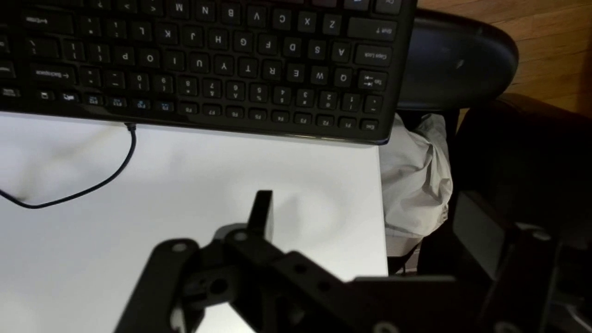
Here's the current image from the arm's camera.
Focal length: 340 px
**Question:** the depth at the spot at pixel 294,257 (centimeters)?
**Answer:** 9.7cm

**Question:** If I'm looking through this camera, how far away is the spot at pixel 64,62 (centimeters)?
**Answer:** 26.4cm

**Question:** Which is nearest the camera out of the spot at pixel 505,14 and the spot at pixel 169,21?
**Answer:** the spot at pixel 169,21

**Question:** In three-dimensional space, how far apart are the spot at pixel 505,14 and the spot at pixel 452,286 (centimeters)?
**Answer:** 109.2cm

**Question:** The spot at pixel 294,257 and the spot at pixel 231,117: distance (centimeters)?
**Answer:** 20.5cm

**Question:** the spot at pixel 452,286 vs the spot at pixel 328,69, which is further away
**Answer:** the spot at pixel 328,69

